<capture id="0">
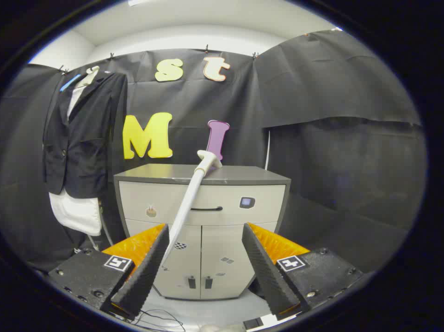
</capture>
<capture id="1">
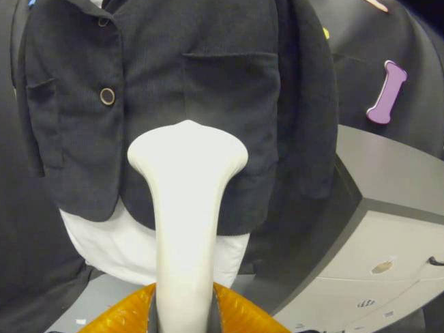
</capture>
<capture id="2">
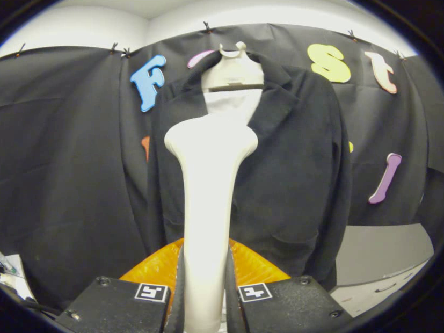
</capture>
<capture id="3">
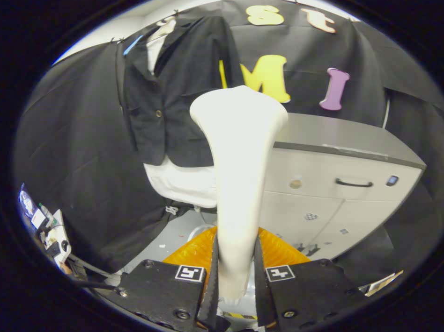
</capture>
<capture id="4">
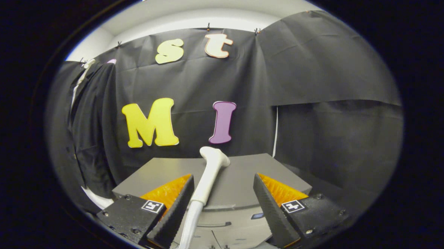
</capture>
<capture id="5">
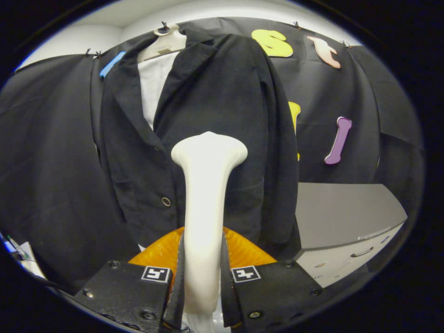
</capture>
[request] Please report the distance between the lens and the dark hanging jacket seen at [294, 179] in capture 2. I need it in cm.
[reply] roughly 27.2 centimetres
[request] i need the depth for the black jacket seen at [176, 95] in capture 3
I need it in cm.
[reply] roughly 35.5 centimetres
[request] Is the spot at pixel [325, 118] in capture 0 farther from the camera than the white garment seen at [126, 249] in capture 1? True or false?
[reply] true
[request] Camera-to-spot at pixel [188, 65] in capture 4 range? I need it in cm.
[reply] roughly 62.7 centimetres
